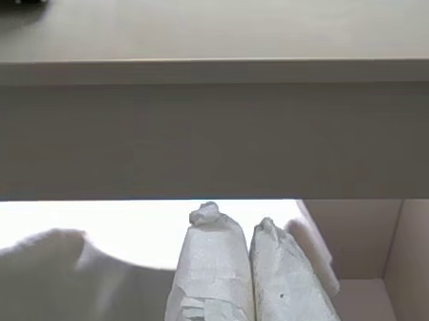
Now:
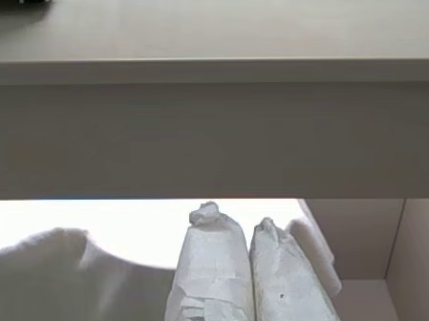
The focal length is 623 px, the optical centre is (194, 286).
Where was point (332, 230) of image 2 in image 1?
[330, 230]
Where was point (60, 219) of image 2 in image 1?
[57, 220]
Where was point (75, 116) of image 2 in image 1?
[72, 116]
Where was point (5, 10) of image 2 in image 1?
[2, 11]
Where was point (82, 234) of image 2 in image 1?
[79, 235]
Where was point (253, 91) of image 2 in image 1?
[251, 91]
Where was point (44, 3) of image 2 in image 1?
[41, 3]
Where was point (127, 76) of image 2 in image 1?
[124, 77]
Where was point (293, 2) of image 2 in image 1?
[291, 2]
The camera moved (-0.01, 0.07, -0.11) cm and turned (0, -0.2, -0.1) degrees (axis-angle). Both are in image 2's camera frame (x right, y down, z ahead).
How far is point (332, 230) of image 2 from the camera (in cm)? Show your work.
In image 1: (330, 230)
Lens distortion: small
Without the rotation = (330, 230) rotated by (0, 0.2, 0.1) degrees = (332, 230)
Shift in x = 332 - 332 = 0 px, too small to triangulate
Depth ≈ 90.7 cm
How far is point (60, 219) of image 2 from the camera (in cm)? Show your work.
In image 1: (57, 220)
Lens distortion: small
Without the rotation = (57, 220) rotated by (0, 0.2, 0.1) degrees = (59, 220)
Shift in x = 59 - 60 = -1 px, too small to triangulate
Depth ≈ 62.8 cm
